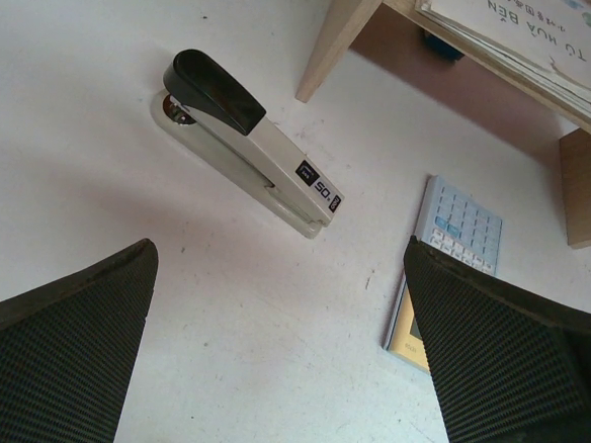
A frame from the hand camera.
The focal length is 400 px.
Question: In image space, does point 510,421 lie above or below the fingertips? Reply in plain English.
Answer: Point 510,421 appears below the fingertips in the picture.

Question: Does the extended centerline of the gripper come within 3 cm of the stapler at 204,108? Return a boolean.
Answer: false

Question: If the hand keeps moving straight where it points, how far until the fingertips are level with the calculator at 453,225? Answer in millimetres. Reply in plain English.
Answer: Along the gripper's pointing direction, the calculator at 453,225 lies ahead of the fingertips by 115 mm.

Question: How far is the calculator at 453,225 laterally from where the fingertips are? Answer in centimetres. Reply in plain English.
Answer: For the fingers to line up with the calculator at 453,225, the hand should shift 14.4 cm to the right.

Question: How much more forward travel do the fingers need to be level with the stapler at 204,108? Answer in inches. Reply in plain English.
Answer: Only counting the approach direction, the stapler at 204,108 is forward of the fingertip plane by 4.7 in.

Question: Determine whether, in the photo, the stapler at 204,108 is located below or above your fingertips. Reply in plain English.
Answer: In the photo, the stapler at 204,108 is above the fingertips.

